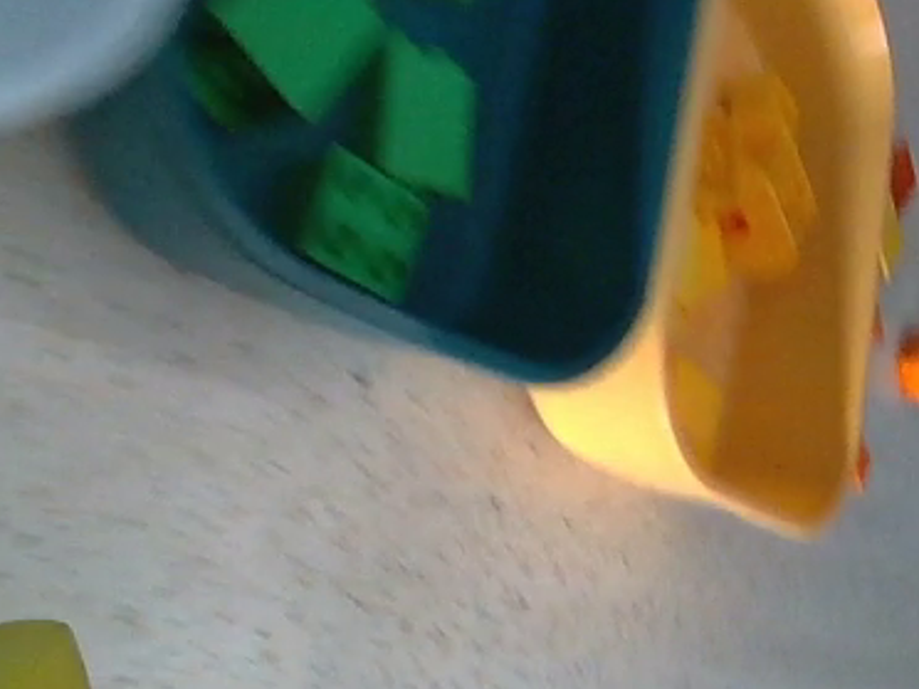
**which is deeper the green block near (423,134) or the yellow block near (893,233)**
The yellow block.

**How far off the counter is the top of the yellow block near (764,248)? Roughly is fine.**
0.05 meters.

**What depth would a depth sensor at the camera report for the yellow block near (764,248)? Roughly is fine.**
0.40 meters.

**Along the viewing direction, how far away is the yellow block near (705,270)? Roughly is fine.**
0.40 meters.

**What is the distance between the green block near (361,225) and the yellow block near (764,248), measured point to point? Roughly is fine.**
0.20 meters.

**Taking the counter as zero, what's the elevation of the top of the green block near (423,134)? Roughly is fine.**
0.02 meters.

